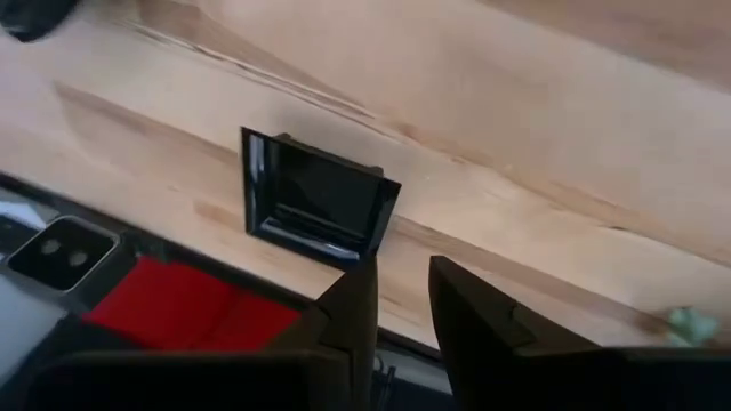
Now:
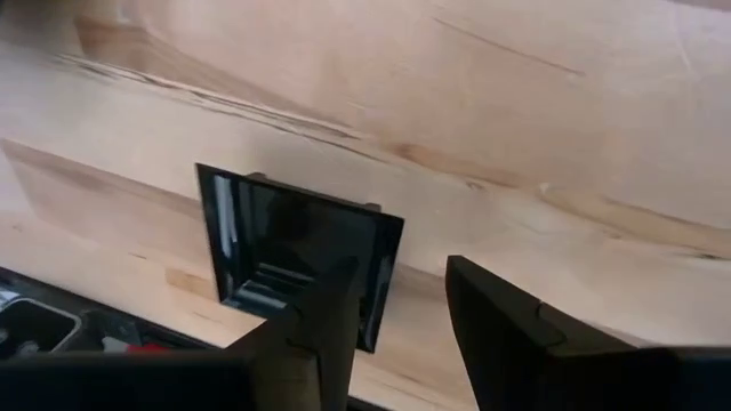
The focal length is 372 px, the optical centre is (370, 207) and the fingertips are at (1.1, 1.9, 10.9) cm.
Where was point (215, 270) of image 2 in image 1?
[246, 209]
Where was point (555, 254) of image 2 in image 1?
[511, 216]
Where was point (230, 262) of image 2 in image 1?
[256, 202]
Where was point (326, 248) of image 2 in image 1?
[337, 198]
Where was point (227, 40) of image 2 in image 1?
[272, 28]
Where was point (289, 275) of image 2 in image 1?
[304, 215]
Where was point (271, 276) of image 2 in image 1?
[288, 215]
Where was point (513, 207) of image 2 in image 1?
[484, 179]
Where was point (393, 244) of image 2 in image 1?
[390, 201]
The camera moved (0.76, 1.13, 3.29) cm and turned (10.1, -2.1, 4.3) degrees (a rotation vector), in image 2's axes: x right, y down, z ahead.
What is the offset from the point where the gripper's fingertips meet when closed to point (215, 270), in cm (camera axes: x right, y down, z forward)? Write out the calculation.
In image 1: (246, 209)
Lens distortion: small
With the camera's turn undone = (246, 209) rotated by (-10.1, 2.1, -4.3) degrees = (262, 284)
Shift in x = 262 − 215 = 47 px
Pixels from centre = 262 − 370 = -108 px
Depth = (focal length × move right − pixels from centre × move ahead) / shift = (372 × 0.76 − (-108) × 3.29) / 47 = (282.72 − (-355.32)) / 47 = 638.04 / 47 = 13.6 cm
Right of the camera = (x − centre x) × depth / focal length = (215 − 370) × 13.6 / 372 = -5.7 cm
Down from the camera = (y − centre y) × depth / focal length = (270 − 207) × 13.6 / 372 = 2.3 cm
From the fingertips = (right, down, depth) − fingertips = (-5.7, 2.3, 13.6) − (1.1, 1.9, 10.9) = (-6.8, 0.4, 2.7) cm
Between the fingers? no
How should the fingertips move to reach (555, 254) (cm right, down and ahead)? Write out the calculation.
In image 1: (511, 216)
Lens distortion: small
With the camera's turn undone = (511, 216) rotated by (-10.1, 2.1, -4.3) degrees = (532, 272)
Shift in x = 532 − 555 = -23 px
Pixels from centre = 532 − 370 = 162 px
Depth = (focal length × move right − pixels from centre × move ahead) / shift = (372 × 0.76 − 162 × 3.29) / (-23) = (282.72 − 532.98) / (-23) = -250.26 / (-23) = 10.9 cm
Right of the camera = (x − centre x) × depth / focal length = (555 − 370) × 10.9 / 372 = 5.4 cm
Down from the camera = (y − centre y) × depth / focal length = (254 − 207) × 10.9 / 372 = 1.4 cm
From the fingertips = (right, down, depth) − fingertips = (5.4, 1.4, 10.9) − (1.1, 1.9, 10.9) = (4.3, -0.5, 0.0) cm
Between the fingers? maybe
